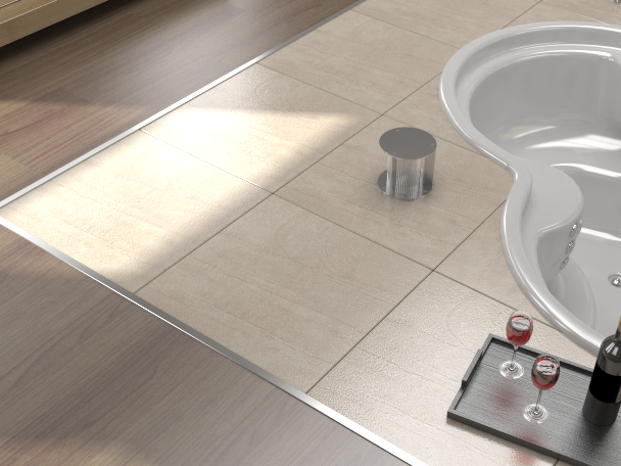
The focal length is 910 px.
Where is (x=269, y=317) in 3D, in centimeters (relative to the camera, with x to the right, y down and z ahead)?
(-9, 19, 204)

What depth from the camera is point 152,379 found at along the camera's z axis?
1899 mm

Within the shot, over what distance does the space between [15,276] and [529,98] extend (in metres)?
1.89

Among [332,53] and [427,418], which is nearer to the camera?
[427,418]

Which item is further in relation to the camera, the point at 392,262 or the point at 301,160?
the point at 301,160

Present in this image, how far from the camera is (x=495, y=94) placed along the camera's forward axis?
3.11 m

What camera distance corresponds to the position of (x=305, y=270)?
7.09 feet

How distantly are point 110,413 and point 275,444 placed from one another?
0.34 metres

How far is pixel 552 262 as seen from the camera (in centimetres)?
244

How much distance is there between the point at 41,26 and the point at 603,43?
1.87 metres

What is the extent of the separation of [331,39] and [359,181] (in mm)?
812

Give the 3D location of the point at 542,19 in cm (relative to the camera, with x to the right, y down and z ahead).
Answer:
(82, -76, 320)

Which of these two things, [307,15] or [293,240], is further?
[307,15]

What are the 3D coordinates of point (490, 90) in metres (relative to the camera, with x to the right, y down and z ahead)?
(0.61, -0.49, 3.07)

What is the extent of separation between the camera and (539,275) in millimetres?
2214

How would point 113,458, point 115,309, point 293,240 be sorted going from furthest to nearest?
point 293,240, point 115,309, point 113,458

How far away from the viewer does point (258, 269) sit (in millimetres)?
2165

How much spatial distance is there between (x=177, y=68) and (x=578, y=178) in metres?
1.44

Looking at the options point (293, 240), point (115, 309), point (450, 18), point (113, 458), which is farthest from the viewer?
point (450, 18)

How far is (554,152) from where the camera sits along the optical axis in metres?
3.24

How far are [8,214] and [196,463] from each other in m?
0.94

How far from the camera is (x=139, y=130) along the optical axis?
8.65ft

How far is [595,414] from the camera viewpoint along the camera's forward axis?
175 centimetres
